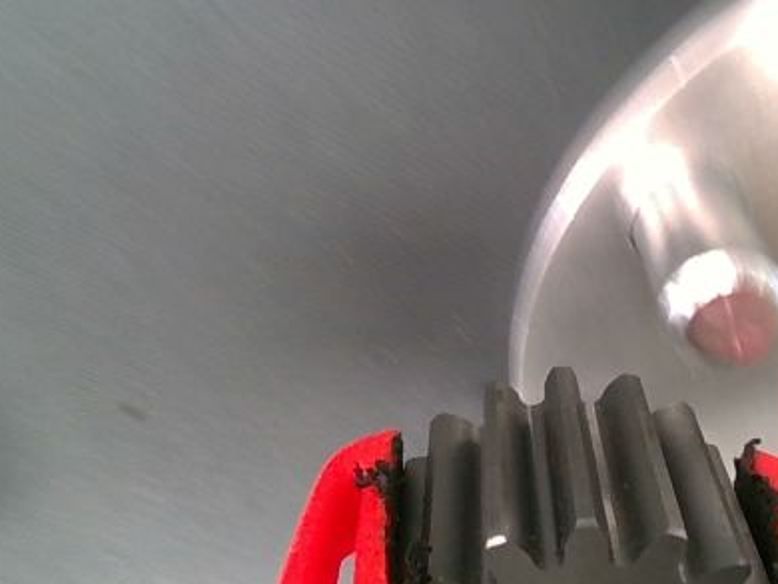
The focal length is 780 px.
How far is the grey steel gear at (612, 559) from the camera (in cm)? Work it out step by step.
Real size ~ 3.5 cm
Opposite edges: (407, 559), (759, 559)
Apparent size = 759 - 407 = 352 px
Depth = focal length * real size / apparent size = 780 * 3.5 / 352 = 7.8 cm
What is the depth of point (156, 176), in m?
0.112
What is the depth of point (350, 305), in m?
0.124
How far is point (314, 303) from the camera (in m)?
0.124
